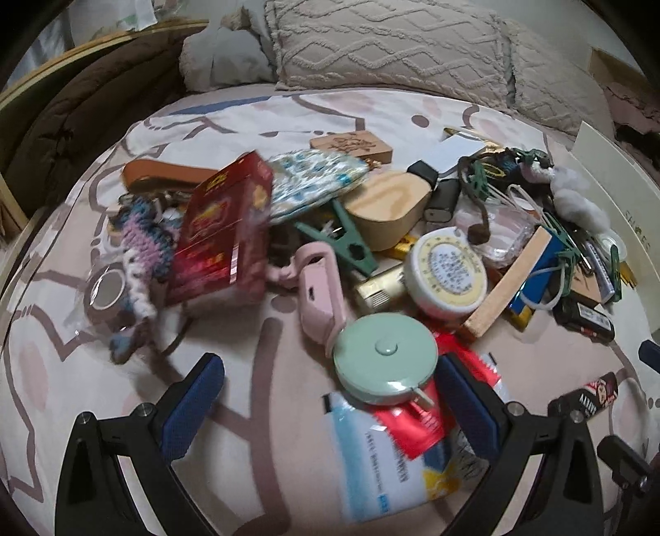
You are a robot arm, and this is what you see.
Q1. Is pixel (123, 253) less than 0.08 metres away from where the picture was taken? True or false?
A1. false

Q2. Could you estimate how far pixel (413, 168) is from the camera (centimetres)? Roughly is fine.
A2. 19 centimetres or so.

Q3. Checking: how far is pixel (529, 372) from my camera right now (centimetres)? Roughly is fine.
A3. About 11 centimetres.

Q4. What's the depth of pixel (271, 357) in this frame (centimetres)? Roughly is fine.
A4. Roughly 12 centimetres.

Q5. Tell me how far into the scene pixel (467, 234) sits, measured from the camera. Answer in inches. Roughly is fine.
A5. The depth is 5 inches.

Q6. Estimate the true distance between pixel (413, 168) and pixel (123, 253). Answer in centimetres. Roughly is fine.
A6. Straight line: 22 centimetres.

